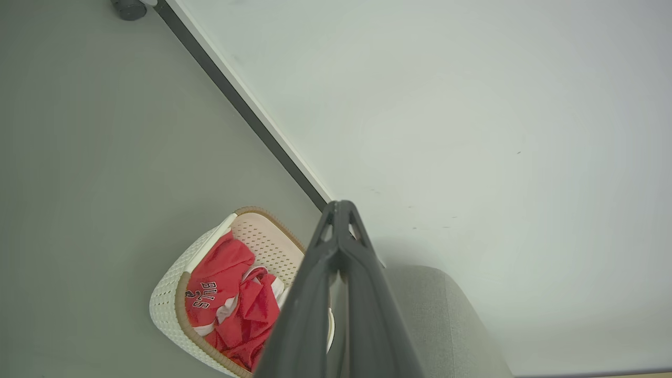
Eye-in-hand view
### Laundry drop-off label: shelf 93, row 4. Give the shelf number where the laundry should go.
The laundry should go on shelf 93.

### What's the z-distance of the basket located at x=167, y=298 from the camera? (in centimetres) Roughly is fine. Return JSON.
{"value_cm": 35}

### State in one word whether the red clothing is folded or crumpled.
Crumpled

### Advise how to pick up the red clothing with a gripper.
Pinch some loose fabric and lift slowly

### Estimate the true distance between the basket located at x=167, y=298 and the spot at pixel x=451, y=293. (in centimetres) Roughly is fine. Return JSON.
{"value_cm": 66}

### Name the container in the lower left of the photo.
White basket with tan rim

